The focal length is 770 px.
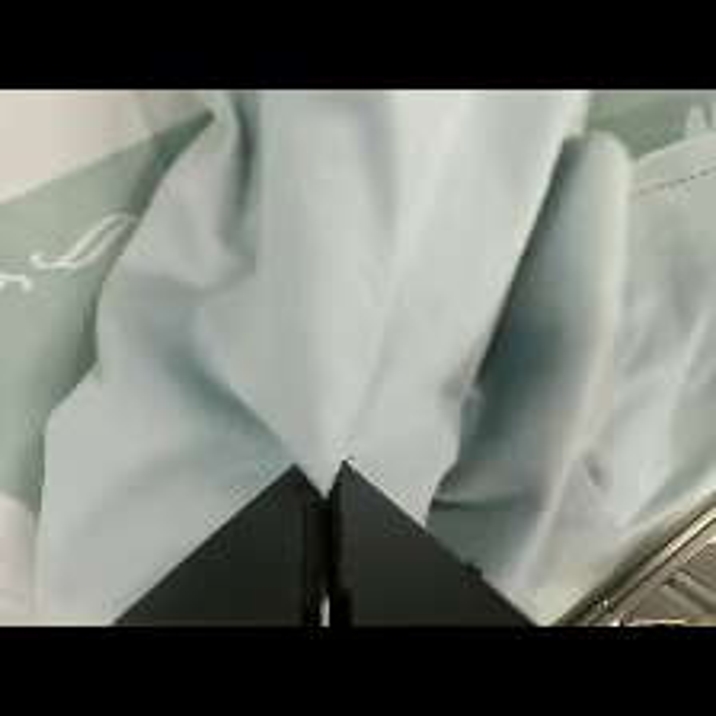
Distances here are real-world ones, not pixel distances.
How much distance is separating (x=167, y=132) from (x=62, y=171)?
3.0 centimetres

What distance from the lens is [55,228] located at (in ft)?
0.660

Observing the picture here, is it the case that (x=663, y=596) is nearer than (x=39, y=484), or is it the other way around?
(x=39, y=484)

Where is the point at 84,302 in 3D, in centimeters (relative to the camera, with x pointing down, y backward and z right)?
(-1.9, -21.2, -6.9)

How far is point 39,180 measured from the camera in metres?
0.195

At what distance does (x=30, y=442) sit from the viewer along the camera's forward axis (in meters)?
0.219

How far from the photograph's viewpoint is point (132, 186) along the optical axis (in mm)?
207

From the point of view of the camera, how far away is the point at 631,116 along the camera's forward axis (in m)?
0.296

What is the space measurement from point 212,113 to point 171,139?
1.3 cm

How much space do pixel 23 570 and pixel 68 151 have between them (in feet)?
0.408

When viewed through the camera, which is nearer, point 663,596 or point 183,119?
point 183,119

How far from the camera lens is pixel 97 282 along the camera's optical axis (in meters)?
0.212

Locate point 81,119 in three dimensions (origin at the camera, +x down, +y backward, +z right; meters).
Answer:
(-0.064, -0.195, -0.064)

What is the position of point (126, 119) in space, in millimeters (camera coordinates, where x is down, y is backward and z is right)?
(-66, -201, -54)

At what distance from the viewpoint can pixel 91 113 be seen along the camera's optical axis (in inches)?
7.69

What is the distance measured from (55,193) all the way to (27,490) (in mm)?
87

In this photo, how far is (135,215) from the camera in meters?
0.211

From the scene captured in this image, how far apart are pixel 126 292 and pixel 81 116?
4.6 centimetres

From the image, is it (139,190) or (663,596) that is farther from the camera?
(663,596)

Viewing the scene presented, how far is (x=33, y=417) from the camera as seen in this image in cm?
21.7

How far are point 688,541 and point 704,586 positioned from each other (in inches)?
1.00
